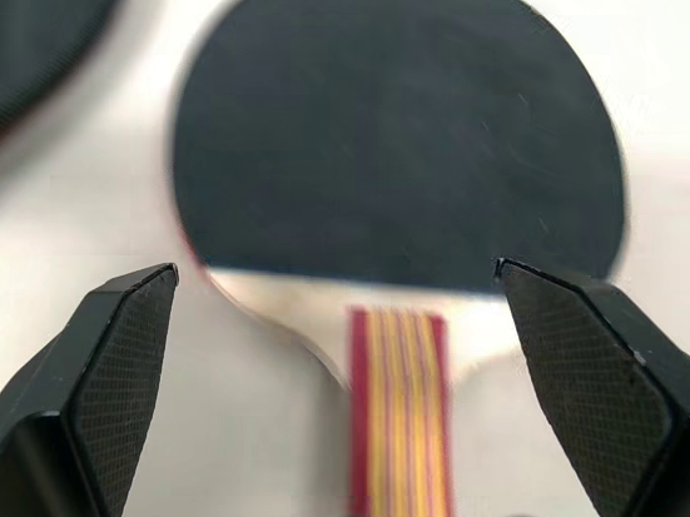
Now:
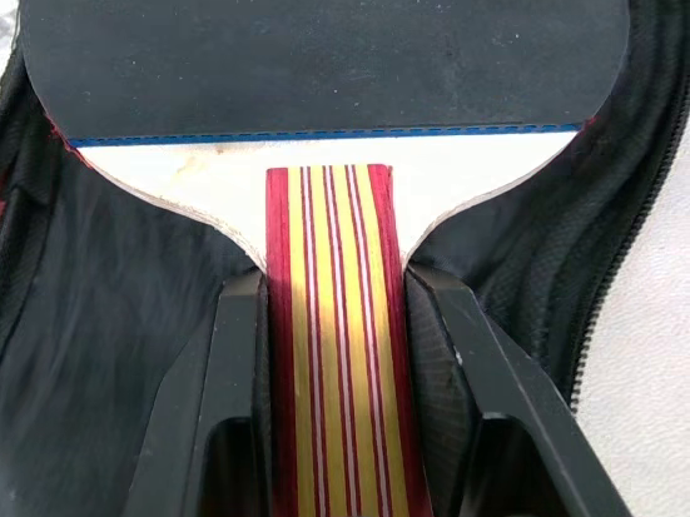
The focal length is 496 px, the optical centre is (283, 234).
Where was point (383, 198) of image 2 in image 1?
moved
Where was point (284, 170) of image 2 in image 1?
moved
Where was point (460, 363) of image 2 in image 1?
on the gripper
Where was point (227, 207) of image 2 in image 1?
moved
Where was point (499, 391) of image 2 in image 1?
on the gripper
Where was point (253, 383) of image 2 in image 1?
on the gripper
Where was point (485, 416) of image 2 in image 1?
on the gripper
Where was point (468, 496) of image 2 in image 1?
on the gripper
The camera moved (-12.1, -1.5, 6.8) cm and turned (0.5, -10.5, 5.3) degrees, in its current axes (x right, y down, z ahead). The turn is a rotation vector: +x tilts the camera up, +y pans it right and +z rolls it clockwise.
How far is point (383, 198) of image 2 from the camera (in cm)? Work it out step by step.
In image 1: it moved, so can't triangulate
Estimated depth ≈ 9.7 cm
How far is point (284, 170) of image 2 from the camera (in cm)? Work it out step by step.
In image 1: it moved, so can't triangulate
Estimated depth ≈ 10.3 cm
